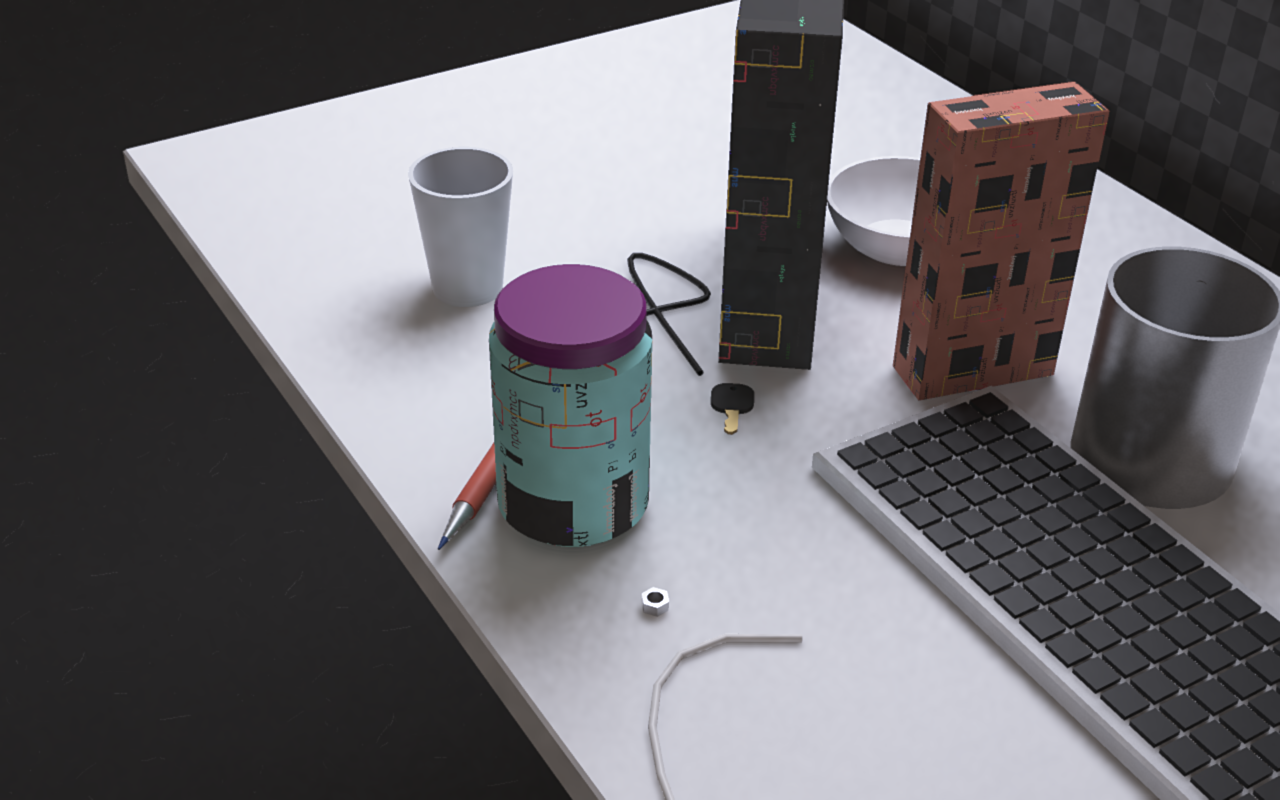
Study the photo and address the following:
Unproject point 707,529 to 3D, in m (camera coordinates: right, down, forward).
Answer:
(0.037, 0.070, 0.867)

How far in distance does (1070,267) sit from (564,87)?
19.82 inches

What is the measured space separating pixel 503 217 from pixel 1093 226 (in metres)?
0.422

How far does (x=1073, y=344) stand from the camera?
1.011 m

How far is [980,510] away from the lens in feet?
2.818

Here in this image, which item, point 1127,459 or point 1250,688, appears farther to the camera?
point 1127,459

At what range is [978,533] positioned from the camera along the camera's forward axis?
0.843 metres

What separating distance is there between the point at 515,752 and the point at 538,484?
2.948 feet

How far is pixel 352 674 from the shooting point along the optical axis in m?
1.743

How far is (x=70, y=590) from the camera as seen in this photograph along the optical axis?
72.50 inches

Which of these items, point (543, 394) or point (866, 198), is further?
point (866, 198)

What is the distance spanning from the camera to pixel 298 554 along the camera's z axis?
74.59 inches

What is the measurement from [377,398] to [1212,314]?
484mm

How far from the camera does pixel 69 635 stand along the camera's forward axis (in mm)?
1785

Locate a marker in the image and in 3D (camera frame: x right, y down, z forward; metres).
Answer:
(471, 496), at (-0.091, 0.052, 0.866)

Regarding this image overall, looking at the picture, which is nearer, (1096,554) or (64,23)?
(1096,554)

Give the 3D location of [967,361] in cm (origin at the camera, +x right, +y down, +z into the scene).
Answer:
(19.5, -2.3, 95.3)

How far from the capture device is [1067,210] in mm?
908
